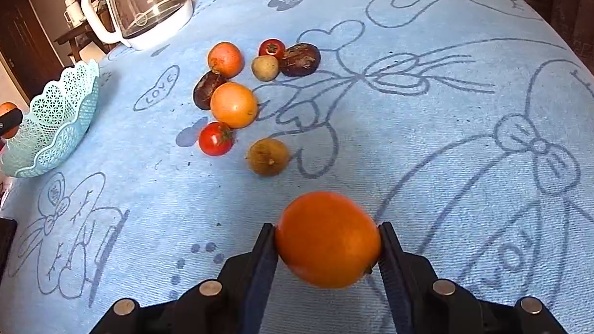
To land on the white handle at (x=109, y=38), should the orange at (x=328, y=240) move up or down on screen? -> up
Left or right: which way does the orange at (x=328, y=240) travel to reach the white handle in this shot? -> left
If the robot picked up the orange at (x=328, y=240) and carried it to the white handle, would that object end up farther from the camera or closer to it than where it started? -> farther
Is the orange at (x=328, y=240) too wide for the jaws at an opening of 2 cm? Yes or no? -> yes
